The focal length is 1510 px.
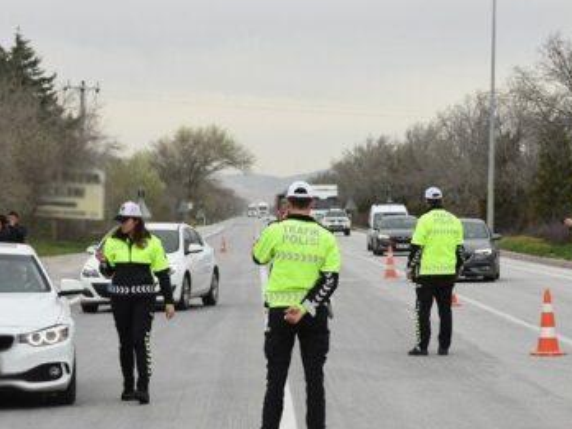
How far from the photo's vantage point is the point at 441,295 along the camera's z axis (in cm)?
1671

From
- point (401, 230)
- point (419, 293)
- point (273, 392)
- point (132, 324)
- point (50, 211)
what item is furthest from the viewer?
point (401, 230)

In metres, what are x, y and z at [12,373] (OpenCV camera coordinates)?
(-2.10, 1.22, 11.58)

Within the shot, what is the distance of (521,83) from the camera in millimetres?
65432

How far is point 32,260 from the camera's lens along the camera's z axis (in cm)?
1331

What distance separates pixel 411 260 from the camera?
1706 cm

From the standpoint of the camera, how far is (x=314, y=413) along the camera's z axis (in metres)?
9.45

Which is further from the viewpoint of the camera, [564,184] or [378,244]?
[564,184]

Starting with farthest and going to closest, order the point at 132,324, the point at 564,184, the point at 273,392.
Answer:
the point at 564,184 > the point at 132,324 > the point at 273,392

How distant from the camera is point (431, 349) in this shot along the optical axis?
685 inches

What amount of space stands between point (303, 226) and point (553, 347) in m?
7.38

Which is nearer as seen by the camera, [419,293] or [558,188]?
[419,293]

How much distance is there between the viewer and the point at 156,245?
12674mm

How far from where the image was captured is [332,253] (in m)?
9.63

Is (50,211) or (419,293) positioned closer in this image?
(419,293)

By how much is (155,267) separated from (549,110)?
53490 millimetres

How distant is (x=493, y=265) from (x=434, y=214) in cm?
1820

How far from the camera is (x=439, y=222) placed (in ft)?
55.2

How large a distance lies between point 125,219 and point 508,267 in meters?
33.9

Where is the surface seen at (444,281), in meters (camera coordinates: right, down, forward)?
(1.76, 0.75, 16.70)

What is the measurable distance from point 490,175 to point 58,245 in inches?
675

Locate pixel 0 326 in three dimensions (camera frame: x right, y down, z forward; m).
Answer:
(-2.19, 0.86, 11.64)

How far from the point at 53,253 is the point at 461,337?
35.3m
